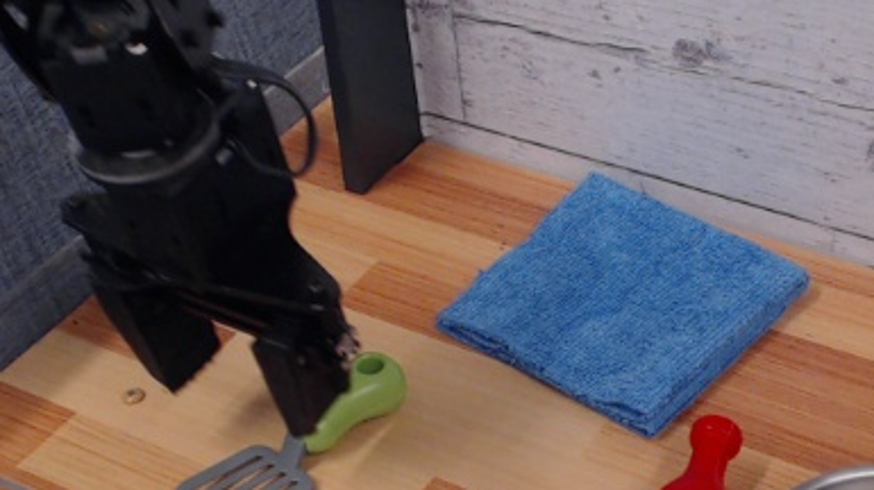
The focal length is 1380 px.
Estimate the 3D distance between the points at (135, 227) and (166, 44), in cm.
6.1
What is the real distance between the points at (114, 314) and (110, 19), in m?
0.116
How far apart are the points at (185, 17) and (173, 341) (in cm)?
13.4
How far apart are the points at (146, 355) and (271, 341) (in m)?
0.071
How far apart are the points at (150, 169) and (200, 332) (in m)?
0.110
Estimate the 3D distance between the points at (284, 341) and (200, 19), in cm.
9.3
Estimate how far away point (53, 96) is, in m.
0.369
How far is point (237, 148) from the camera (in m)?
0.396
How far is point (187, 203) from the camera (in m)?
0.385
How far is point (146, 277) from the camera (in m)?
0.435
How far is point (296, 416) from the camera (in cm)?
43.6
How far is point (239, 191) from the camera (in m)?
0.403
